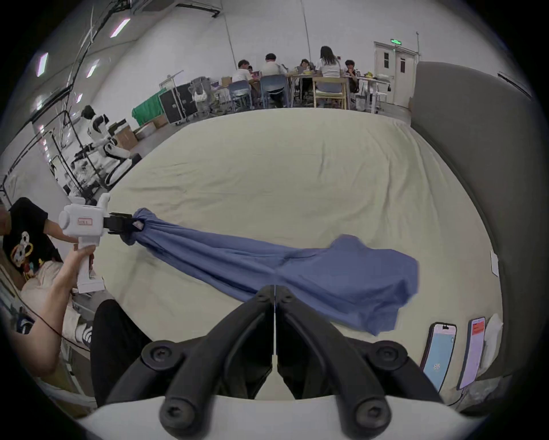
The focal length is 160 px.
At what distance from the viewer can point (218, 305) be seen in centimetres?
26.2

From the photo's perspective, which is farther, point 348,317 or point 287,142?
point 287,142

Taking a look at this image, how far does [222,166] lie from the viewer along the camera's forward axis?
0.573m

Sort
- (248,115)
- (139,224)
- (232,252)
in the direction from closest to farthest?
(232,252)
(139,224)
(248,115)

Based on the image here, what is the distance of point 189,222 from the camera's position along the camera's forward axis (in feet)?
1.339

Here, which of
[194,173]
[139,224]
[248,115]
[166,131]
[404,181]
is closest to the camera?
[139,224]

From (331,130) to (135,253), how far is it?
3.019 feet

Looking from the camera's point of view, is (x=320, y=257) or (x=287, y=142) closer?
(x=320, y=257)

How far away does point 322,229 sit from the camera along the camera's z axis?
33.8 cm

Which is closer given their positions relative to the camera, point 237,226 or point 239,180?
point 237,226

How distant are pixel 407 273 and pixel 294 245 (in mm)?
231

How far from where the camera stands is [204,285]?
11.39 inches

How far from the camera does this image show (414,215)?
1.044ft

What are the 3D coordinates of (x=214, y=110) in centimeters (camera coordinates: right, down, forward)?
(-151.7, -278.6, 333.9)

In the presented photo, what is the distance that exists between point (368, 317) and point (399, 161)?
1.817 ft

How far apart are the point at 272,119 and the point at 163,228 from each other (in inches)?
35.91

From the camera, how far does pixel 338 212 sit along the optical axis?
36.0 centimetres

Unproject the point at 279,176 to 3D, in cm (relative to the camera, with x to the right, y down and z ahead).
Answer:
(1.6, -13.1, 47.7)

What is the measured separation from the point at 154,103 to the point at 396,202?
9.653 metres

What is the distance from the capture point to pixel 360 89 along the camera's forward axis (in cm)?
295.8

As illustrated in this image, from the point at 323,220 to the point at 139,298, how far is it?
1.567ft

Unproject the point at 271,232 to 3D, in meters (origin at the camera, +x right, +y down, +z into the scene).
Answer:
(-0.007, 0.027, 0.352)

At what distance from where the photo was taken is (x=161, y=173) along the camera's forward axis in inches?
26.23
